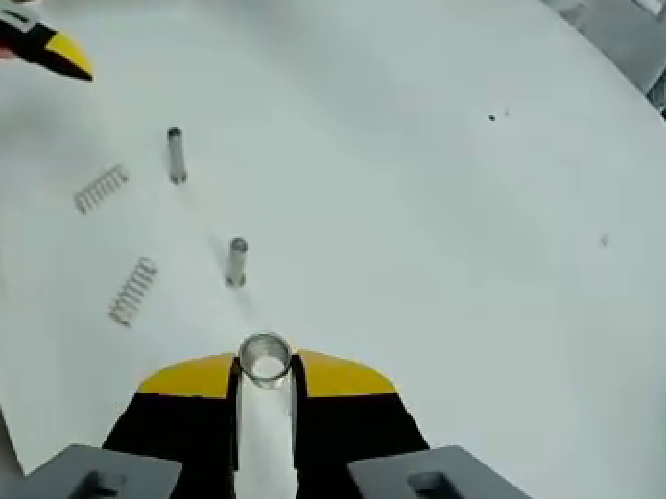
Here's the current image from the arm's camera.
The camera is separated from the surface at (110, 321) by 10.2 inches.
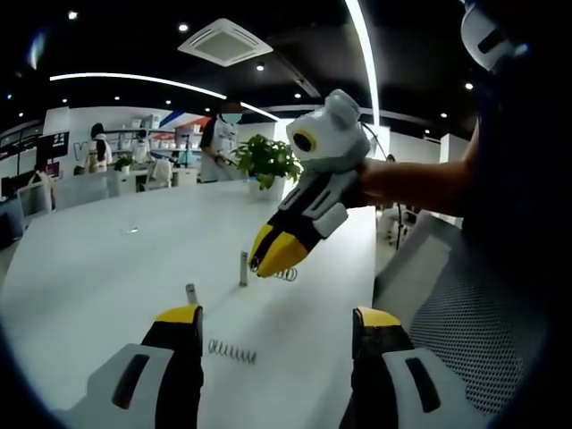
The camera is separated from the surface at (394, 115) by 149.1 inches.
